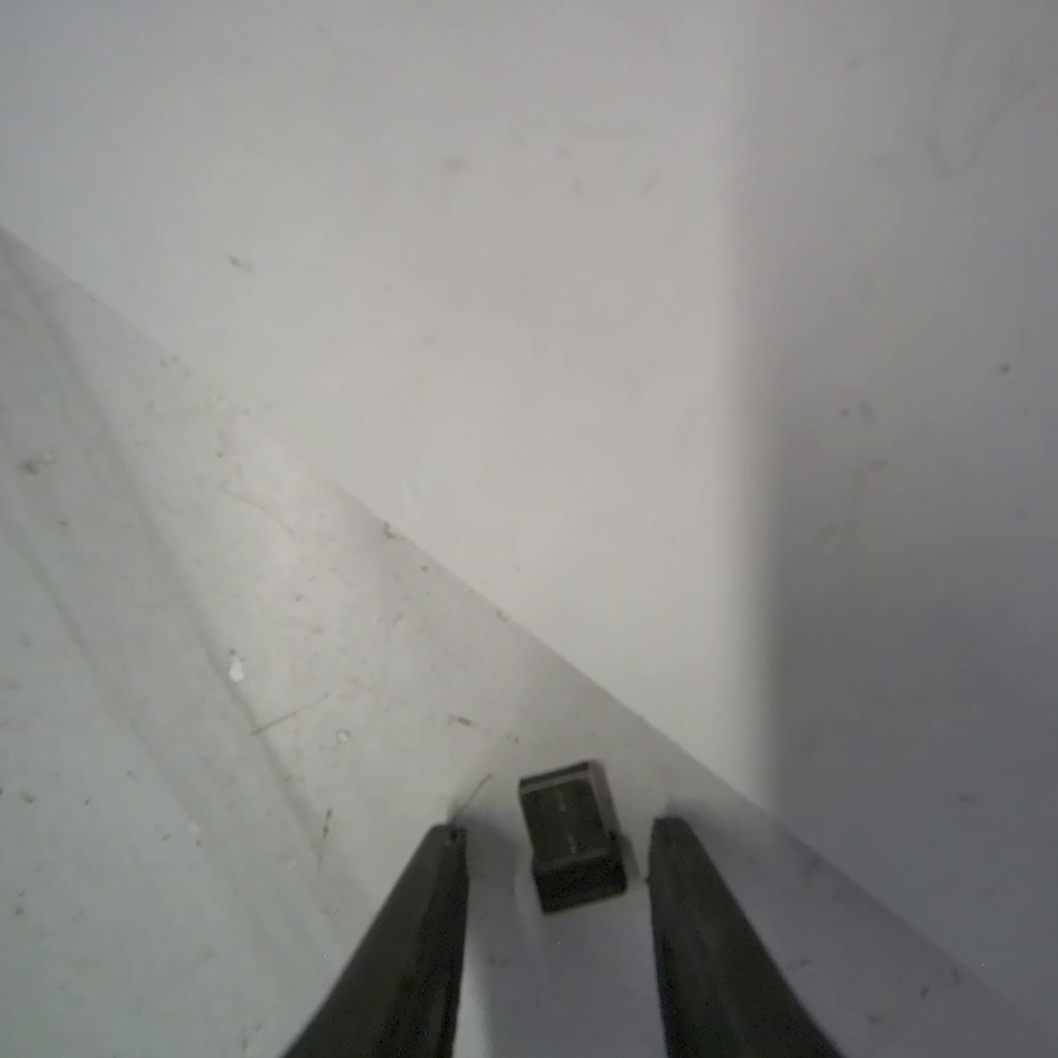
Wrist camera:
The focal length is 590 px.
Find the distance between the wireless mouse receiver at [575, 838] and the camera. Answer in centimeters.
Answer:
9.5 centimeters
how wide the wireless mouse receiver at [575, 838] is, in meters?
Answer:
0.015 meters
